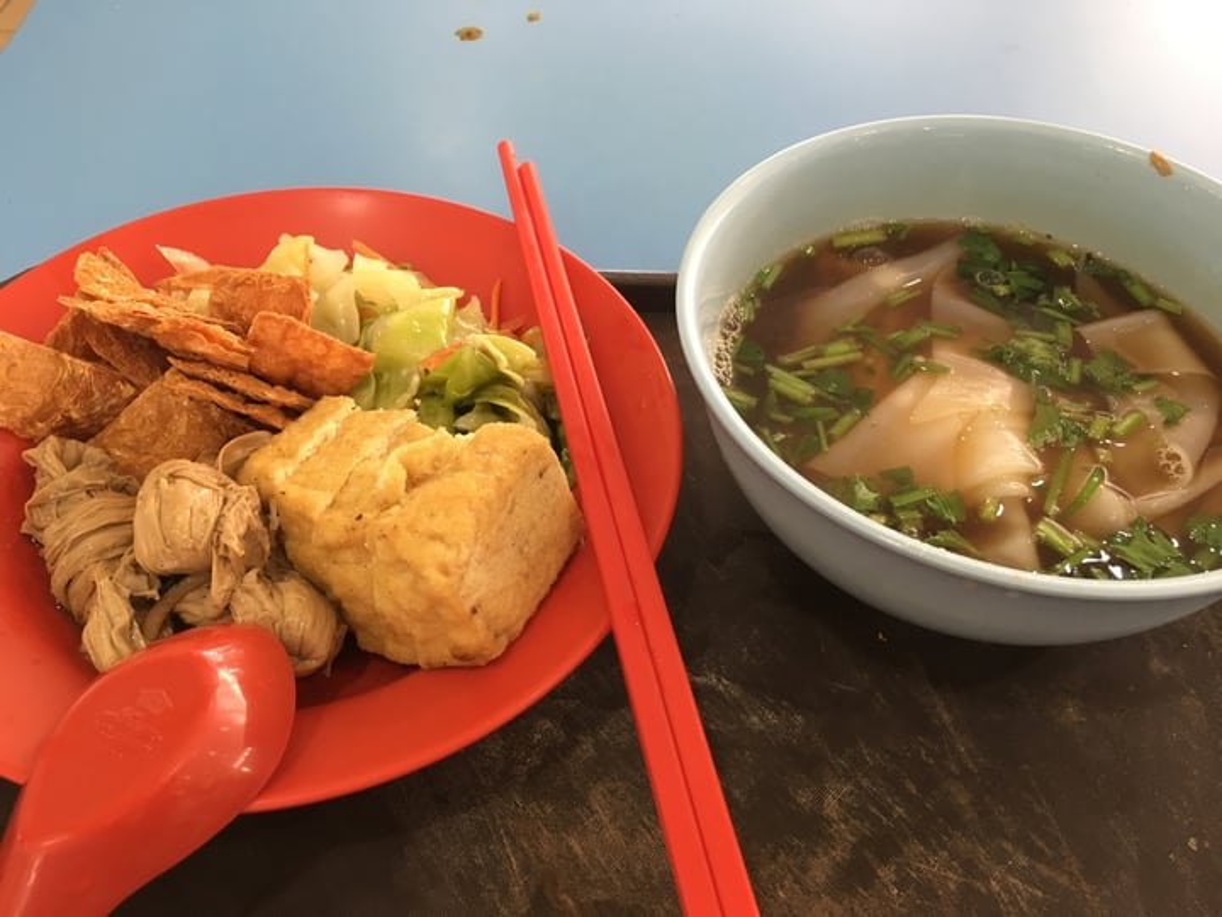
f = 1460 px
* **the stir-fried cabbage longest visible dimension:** 10.4 centimetres.
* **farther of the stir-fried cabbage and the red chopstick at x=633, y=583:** The stir-fried cabbage.
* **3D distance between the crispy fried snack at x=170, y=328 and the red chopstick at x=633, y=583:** 15.5 centimetres.
